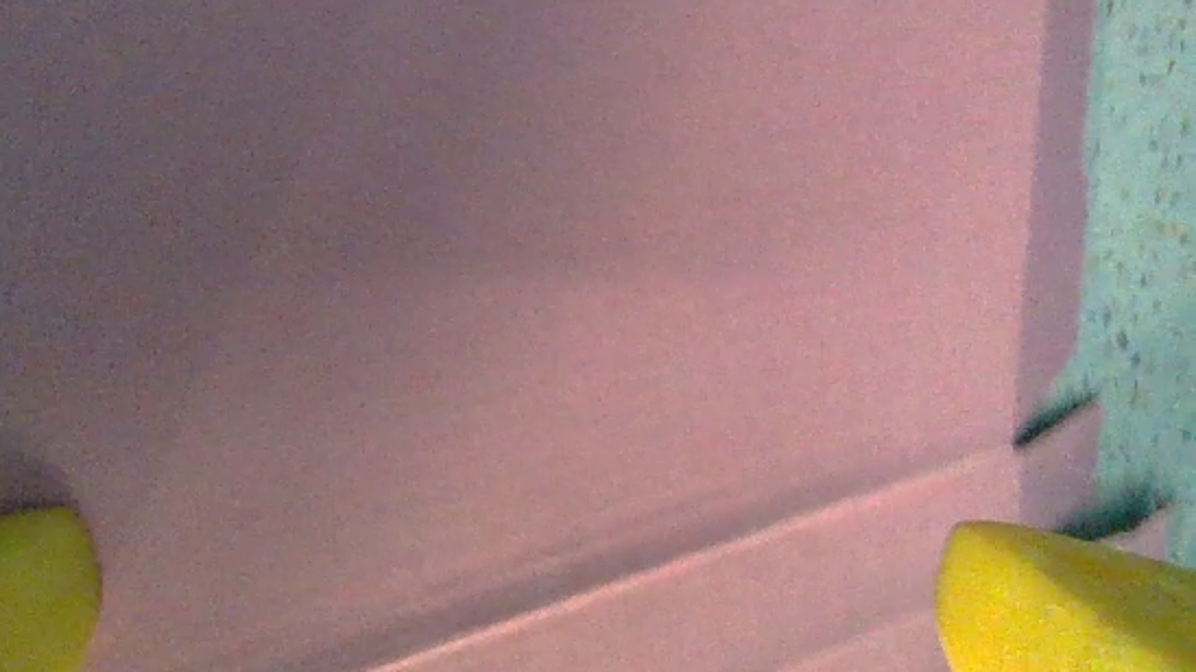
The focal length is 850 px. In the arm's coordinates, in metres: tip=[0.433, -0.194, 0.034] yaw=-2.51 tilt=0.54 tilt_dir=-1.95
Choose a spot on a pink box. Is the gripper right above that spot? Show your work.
Pink box: pixel (455, 169)
Where the gripper would land: (436, 482)
Offset right in the picture ~ 0.003 m
Offset up in the picture ~ 0.041 m
Picture right, in the arm's axes = (cos(yaw), sin(yaw)) = (cos(-2.51), sin(-2.51)) = (-0.807, -0.590)
Picture up, in the arm's axes = (-sin(yaw), cos(yaw)) = (0.590, -0.807)
Move = offset right * picture right + offset up * picture up = 0.003 * (-0.807, -0.590) + 0.041 * (0.590, -0.807) = (0.022, -0.035) m
New position = tip + move = (0.433, -0.194) + (0.022, -0.035) = (0.455, -0.229) m
Length of the move = sqrt(0.022**2 + (-0.035)**2) = 0.041 m
Lined up (within 0.02 m)? 0.041 >= 0.02, so no
